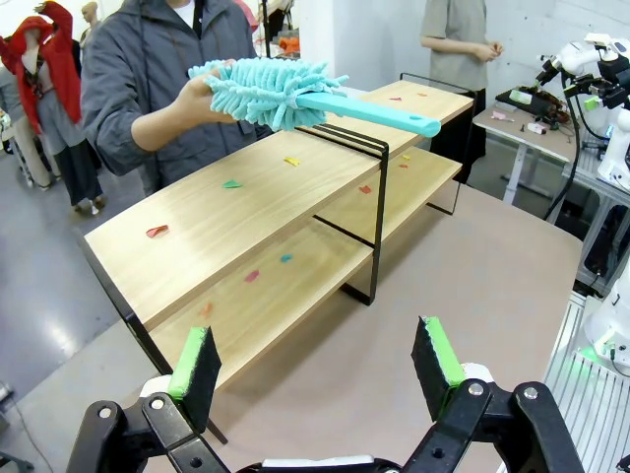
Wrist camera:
Depth estimate for the shelves seen at <251, 202>, please. Measure in inches. Just the number. 17.4
What's the depth to the spot at pixel <147, 107> in inches? Just the number. 24.9
What's the camera's distance to the spot at pixel <333, 178> in inches? Just the number. 18.8
Compute the depth of the spot at pixel <335, 331> in camera coordinates. Measure in inches. Just the number. 27.3
What's the distance from my viewpoint to the spot at pixel <64, 119> in inches? Just the number. 74.4
Need to know the nearer one: the spot at pixel <374, 413> or the spot at pixel <91, 198>. spot at pixel <374, 413>
